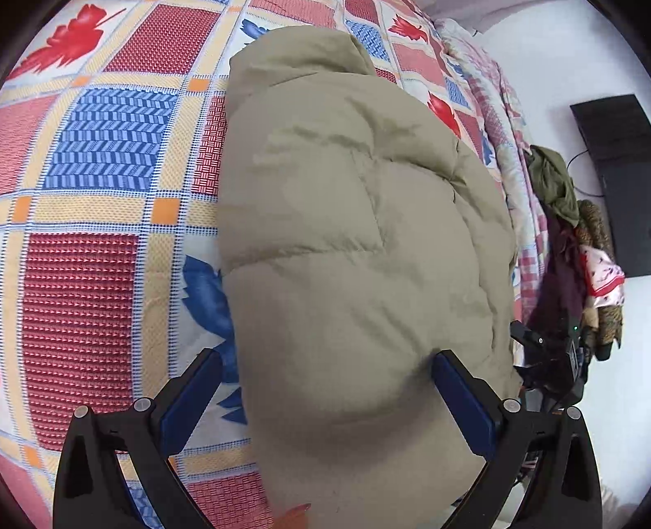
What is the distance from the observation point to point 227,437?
13.7cm

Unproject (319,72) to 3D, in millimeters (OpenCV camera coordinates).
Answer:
(-4, -112, 117)

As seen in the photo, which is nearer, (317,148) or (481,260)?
(317,148)

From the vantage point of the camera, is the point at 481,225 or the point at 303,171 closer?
the point at 303,171

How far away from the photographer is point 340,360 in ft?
0.321

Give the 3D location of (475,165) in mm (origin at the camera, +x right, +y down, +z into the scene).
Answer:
(104, -71, 146)

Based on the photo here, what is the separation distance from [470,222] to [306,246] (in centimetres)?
10.7

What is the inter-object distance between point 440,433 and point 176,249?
7.54 inches

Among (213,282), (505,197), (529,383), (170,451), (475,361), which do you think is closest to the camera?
(170,451)

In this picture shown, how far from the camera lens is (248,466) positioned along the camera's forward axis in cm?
13.8

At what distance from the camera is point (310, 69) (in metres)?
0.117

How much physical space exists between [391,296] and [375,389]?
41 millimetres

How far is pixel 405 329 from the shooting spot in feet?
0.348

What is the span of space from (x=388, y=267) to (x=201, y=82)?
8.65 inches

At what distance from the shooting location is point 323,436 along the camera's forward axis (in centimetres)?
9.9

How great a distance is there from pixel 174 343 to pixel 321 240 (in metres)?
0.114

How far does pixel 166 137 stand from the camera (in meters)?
0.143

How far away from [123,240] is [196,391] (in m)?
0.109

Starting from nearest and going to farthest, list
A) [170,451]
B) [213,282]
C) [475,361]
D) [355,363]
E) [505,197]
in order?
1. [170,451]
2. [355,363]
3. [475,361]
4. [213,282]
5. [505,197]

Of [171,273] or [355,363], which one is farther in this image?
[171,273]

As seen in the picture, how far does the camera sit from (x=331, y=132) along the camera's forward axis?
11.2 centimetres

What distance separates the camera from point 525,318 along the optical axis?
48.8cm

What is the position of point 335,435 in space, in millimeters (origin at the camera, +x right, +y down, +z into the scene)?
(5, 79, 99)
